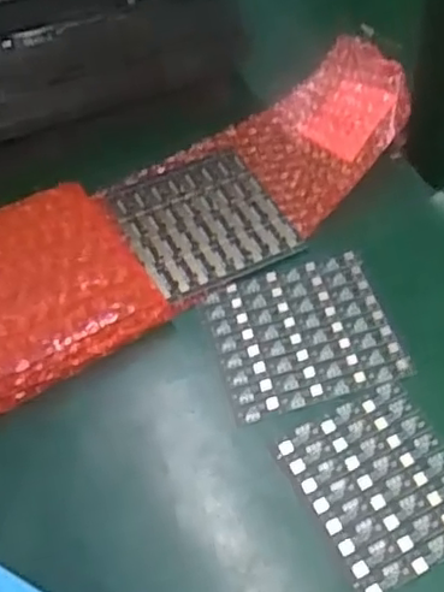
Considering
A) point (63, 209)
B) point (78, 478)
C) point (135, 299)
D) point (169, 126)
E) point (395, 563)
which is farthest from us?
point (169, 126)

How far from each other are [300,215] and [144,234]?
0.324 feet

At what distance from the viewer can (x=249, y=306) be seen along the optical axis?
1.420 ft

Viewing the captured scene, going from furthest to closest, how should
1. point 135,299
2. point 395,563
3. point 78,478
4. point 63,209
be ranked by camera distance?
1. point 63,209
2. point 135,299
3. point 78,478
4. point 395,563

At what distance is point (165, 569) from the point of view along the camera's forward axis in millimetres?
337

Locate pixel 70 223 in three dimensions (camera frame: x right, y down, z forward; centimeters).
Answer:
(-9.0, -4.3, 46.4)

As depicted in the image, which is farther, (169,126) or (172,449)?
(169,126)

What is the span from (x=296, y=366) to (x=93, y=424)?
0.113m

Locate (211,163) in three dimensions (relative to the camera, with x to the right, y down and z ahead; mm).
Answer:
(-6, -90, 510)

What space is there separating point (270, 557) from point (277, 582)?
0.041ft

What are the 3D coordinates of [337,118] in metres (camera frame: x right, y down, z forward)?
(0.079, -0.119, 0.497)

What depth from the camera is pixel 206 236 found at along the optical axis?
1.545ft

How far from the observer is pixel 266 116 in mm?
538

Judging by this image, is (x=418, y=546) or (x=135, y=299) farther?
(x=135, y=299)

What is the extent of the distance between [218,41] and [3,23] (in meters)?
0.131

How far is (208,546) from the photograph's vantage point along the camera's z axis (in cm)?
34.2

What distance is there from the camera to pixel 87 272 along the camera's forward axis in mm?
434

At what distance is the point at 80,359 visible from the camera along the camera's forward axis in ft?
1.359

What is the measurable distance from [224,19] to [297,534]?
0.328m

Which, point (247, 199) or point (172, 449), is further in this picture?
point (247, 199)

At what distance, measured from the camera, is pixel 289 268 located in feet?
1.460

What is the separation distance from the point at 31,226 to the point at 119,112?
0.323 ft

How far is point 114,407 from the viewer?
402 millimetres
